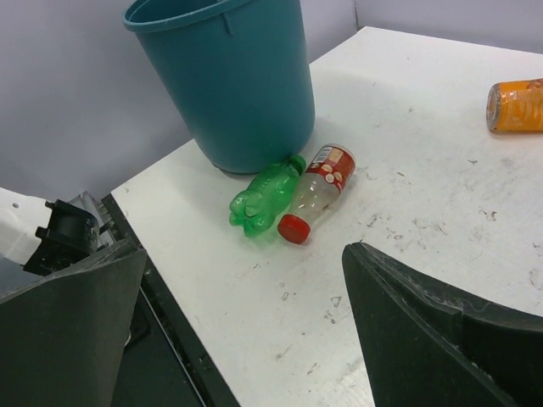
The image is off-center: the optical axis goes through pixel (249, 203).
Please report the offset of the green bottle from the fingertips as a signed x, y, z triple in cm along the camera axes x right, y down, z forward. (1.8, -1.8, 32.5)
